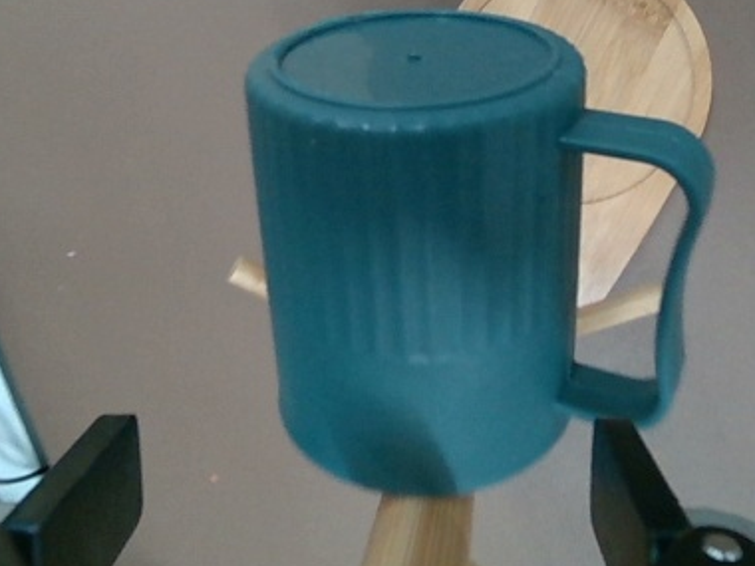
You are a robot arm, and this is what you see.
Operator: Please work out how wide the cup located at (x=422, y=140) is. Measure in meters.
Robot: about 0.110 m
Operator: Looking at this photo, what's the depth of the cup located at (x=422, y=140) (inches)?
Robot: about 5.8 in
